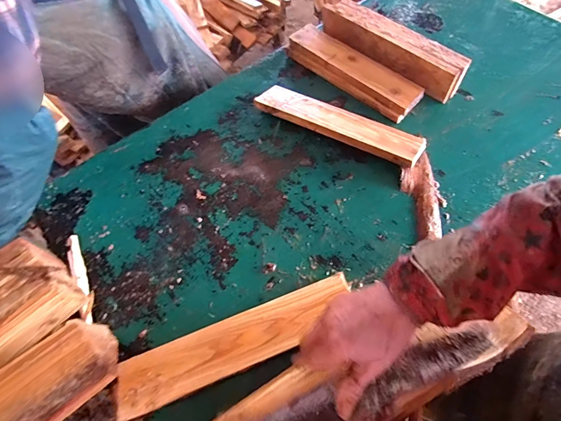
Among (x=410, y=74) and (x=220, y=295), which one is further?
(x=410, y=74)

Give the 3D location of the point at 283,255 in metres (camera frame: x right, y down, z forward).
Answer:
(0.006, 0.075, 0.562)

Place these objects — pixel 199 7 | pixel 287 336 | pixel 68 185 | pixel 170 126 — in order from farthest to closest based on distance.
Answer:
pixel 199 7, pixel 170 126, pixel 68 185, pixel 287 336

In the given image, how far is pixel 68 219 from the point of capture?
0.632m

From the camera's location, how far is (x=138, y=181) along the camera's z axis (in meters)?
0.657

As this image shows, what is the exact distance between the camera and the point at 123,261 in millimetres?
581

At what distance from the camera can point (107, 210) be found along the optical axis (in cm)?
63.3

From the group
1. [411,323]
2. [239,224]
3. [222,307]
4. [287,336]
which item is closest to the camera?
[411,323]

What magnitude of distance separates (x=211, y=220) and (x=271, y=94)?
1.009 ft

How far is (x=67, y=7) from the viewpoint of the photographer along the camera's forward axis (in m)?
0.572

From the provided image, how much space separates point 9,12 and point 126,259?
36.2cm

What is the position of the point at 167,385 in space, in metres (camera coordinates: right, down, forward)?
(-0.146, 0.229, 0.452)

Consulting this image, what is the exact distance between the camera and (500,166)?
24.19 inches

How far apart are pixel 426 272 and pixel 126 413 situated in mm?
408

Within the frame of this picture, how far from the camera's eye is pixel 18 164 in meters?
0.513

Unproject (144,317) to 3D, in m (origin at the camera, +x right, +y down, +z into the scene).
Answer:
(-0.206, 0.164, 0.530)

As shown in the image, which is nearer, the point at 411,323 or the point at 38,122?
the point at 411,323

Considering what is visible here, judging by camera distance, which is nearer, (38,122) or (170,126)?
(38,122)

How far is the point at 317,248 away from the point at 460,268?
0.274m

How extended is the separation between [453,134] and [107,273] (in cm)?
68.9

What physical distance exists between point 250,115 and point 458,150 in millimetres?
429

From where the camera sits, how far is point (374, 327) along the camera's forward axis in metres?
0.320

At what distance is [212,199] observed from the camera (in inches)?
24.62
